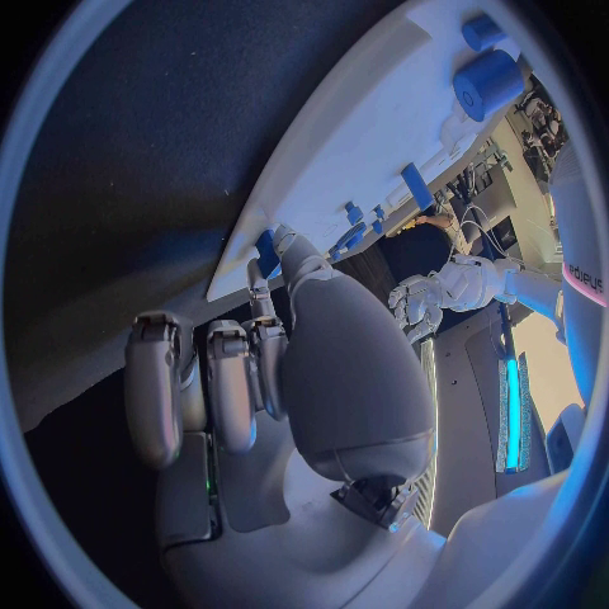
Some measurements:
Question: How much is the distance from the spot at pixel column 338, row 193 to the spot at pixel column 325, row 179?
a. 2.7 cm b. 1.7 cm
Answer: a

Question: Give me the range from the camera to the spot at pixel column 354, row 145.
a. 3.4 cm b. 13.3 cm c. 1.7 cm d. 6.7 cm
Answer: d

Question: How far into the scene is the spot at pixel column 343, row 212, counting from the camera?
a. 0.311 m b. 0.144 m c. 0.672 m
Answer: b

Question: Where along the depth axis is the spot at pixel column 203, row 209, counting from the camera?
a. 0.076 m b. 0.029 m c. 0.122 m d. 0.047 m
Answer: a

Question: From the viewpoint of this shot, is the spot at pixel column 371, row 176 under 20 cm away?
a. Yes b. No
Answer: a

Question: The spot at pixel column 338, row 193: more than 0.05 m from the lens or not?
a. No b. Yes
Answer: b

